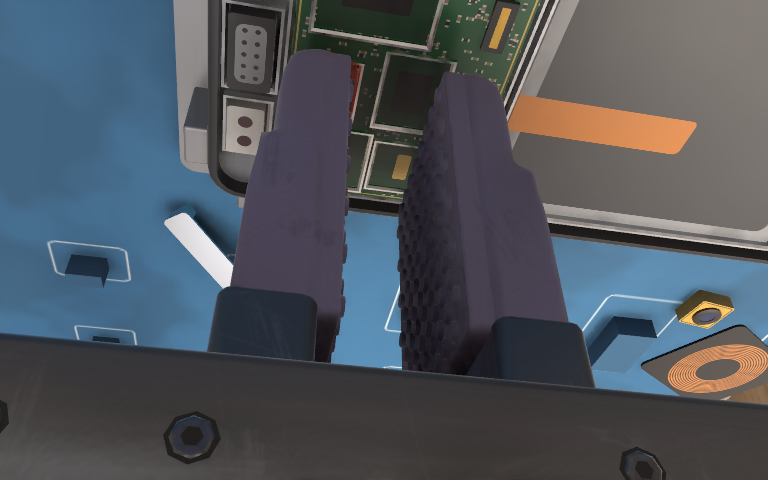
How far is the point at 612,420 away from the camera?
0.071 m

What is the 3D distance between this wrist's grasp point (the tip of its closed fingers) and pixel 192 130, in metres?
0.039

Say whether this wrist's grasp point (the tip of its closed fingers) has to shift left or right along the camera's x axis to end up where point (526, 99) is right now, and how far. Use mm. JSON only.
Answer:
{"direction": "right", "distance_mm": 29}

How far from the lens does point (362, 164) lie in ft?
0.484

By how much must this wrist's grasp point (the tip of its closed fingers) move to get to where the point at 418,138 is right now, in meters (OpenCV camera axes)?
(0.008, -0.003, 0.012)

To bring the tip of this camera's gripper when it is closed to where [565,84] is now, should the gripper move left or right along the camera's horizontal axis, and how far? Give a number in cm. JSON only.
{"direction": "right", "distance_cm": 3.6}

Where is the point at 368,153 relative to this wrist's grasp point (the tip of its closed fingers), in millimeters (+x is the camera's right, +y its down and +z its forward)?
(-2, 0, 14)

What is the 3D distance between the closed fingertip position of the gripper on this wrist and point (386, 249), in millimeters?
71

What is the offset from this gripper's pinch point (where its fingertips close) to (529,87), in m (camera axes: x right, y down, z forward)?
(0.029, -0.011, 0.004)

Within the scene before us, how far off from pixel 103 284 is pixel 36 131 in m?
0.053

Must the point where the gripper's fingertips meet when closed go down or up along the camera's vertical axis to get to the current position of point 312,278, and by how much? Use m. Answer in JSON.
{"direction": "down", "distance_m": 0.023}

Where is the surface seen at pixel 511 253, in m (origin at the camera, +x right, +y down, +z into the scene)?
(0.017, 0.002, 0.091)

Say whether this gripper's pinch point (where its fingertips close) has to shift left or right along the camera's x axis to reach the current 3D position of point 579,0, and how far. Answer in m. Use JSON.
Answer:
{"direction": "right", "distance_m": 0.035}

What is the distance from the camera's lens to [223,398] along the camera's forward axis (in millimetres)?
64

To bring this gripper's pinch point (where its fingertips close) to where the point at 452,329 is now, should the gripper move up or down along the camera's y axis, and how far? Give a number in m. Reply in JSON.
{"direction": "down", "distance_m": 0.030}

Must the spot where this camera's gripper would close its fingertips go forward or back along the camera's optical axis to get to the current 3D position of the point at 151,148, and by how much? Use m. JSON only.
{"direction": "forward", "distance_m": 0.038}

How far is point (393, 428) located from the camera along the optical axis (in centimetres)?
6.5

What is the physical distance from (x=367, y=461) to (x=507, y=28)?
85 mm

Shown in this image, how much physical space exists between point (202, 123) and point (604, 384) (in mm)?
186

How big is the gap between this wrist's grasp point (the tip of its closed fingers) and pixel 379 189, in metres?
0.023
